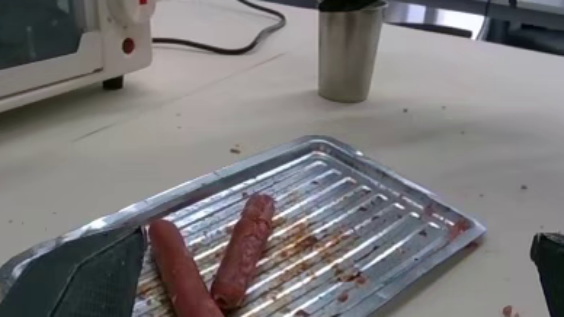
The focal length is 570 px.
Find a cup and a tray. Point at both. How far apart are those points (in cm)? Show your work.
Cup: pixel (351, 34), depth ≈ 47.4 cm
Tray: pixel (356, 233), depth ≈ 31.9 cm
Gap across the image ≈ 16.3 cm
Depth gap = 47.4 - 31.9 = 15.5 cm
Straight-line distance = √(gap across the image² + depth gap²) = √(16.3² + 15.5²) = 22.5 cm
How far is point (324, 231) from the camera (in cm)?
31.8
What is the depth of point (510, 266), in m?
0.30
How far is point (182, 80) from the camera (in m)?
0.53
